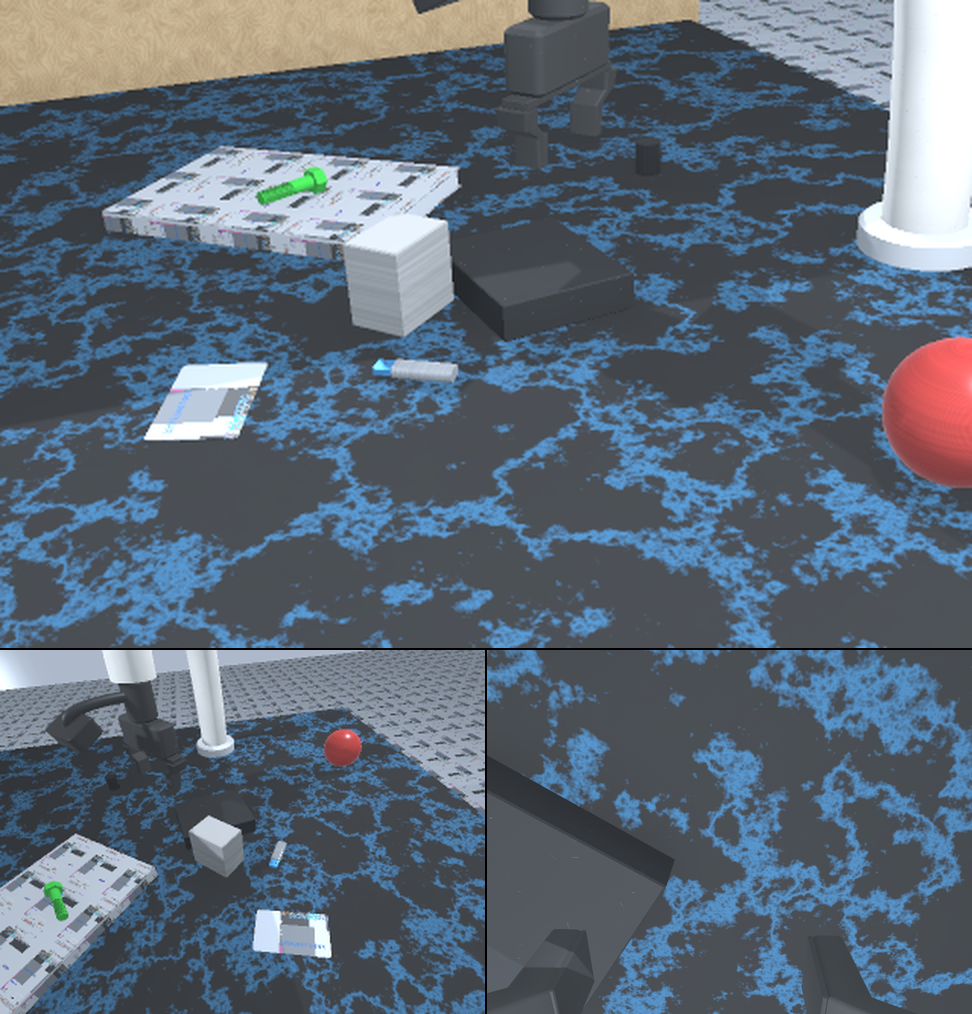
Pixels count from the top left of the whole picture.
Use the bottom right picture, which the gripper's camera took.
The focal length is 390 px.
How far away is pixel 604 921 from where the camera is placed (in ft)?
0.575

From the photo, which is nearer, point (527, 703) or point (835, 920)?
point (527, 703)

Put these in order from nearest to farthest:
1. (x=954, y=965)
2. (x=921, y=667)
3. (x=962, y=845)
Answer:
(x=921, y=667) < (x=962, y=845) < (x=954, y=965)

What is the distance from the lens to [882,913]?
20.2 cm

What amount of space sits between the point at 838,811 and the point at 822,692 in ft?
0.174

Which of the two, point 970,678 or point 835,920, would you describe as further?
point 835,920

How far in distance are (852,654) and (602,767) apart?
0.114 metres

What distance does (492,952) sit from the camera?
0.184 m

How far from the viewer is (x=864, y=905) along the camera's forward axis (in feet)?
0.657

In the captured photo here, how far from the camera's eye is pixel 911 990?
8.77 inches

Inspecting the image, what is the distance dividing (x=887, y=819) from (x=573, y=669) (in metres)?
0.151

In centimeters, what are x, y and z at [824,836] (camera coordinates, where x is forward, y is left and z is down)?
(18.6, -4.5, 0.2)

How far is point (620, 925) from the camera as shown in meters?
0.176

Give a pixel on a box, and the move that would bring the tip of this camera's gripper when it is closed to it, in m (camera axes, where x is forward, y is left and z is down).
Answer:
(560, 877), offset (0.043, 0.062, -0.021)

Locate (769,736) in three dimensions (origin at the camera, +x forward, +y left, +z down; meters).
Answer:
(0.167, -0.017, -0.041)

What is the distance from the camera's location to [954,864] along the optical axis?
190 mm

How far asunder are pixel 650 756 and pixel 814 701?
0.240ft

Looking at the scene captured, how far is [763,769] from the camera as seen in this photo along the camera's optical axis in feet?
0.568
